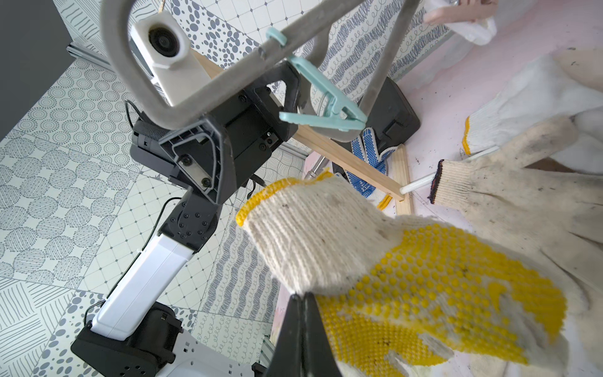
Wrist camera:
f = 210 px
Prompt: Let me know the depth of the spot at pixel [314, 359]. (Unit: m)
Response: 0.060 meters.

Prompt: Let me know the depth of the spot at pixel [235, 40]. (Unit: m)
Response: 0.609 meters.

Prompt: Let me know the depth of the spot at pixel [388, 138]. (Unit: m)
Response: 0.451 meters.

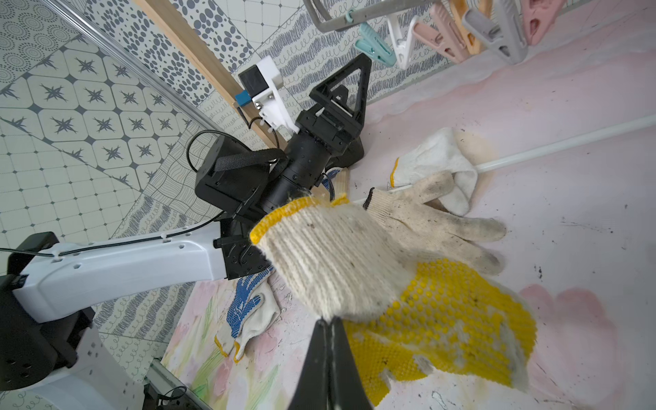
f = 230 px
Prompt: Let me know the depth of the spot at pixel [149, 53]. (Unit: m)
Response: 0.706 meters.

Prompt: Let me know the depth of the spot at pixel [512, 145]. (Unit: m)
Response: 0.345 meters.

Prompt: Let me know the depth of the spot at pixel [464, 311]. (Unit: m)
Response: 0.098 meters.

